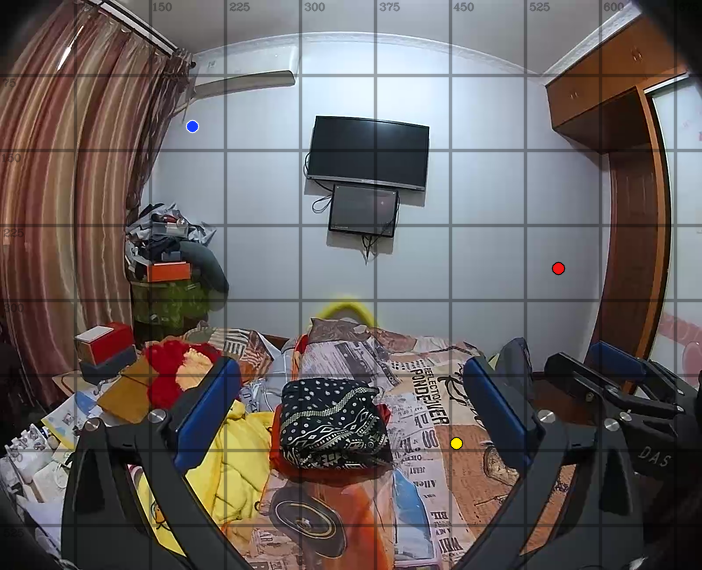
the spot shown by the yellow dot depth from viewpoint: 1.6 ft
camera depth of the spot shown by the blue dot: 5.2 ft
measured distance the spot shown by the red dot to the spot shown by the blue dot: 10.0 ft
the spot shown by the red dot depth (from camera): 5.3 ft
